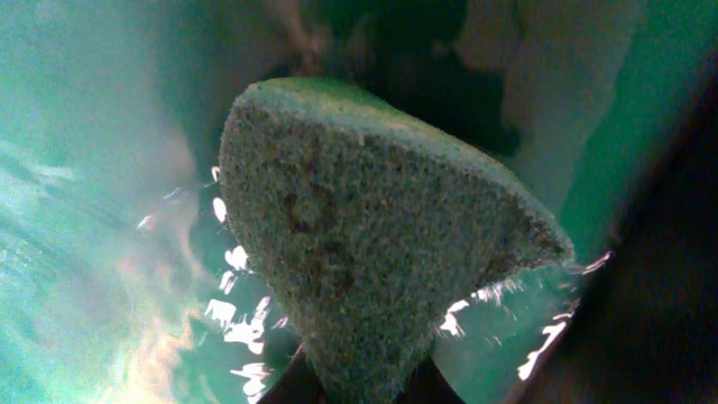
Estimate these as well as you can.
Q: Length of the straight line joining the green sponge seen at (359, 225) and the point at (508, 69) (centimetres)? Just the number.
A: 4.9
Q: How far does the camera sit from the green sponge seen at (359, 225) (centimetres)? Just the number.
A: 5.9
Q: distance from camera to the point at (541, 132) (centimetres)? Just the number.
A: 8.4
Q: Let me know the depth of the point at (508, 69). (in centimetres) Just the number.
A: 7.8
